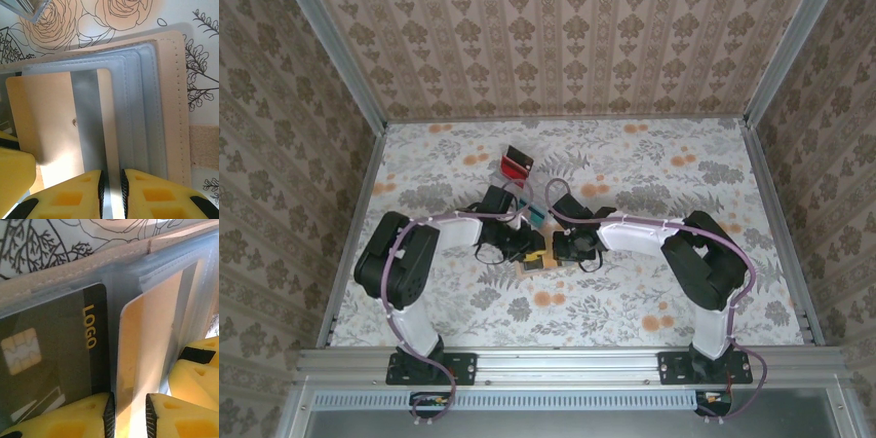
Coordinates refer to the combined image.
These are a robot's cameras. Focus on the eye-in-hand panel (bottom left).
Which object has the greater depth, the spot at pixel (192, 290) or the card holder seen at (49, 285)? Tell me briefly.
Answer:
The spot at pixel (192, 290) is further away.
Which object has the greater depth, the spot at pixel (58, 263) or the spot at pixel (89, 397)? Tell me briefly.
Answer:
The spot at pixel (89, 397) is further away.
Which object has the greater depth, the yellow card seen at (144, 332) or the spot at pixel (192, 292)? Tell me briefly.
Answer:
The spot at pixel (192, 292) is further away.
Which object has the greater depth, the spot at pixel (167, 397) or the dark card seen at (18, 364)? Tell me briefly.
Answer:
The spot at pixel (167, 397) is further away.
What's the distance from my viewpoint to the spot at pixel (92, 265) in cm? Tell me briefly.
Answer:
7.1 cm from the camera.
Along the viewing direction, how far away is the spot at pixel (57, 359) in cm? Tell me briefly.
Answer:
Looks like 7.0 cm.
